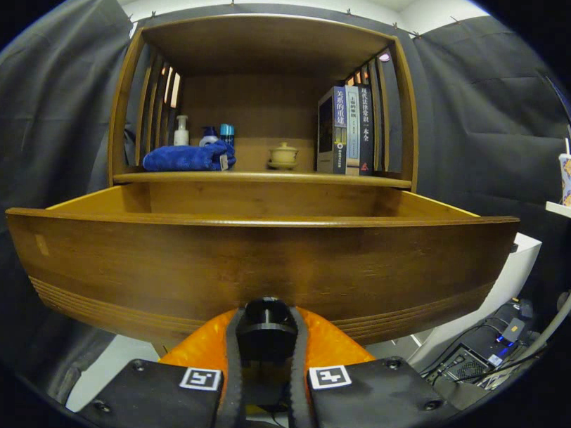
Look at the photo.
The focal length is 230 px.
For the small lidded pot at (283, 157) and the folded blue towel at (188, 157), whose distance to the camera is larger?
small lidded pot
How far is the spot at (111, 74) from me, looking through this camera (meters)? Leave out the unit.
0.757
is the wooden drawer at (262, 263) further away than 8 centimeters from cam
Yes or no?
yes
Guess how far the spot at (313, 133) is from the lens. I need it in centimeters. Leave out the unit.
70.0
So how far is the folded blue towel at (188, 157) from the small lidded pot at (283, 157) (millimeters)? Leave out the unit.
265
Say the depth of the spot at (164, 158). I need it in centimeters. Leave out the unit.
43.7
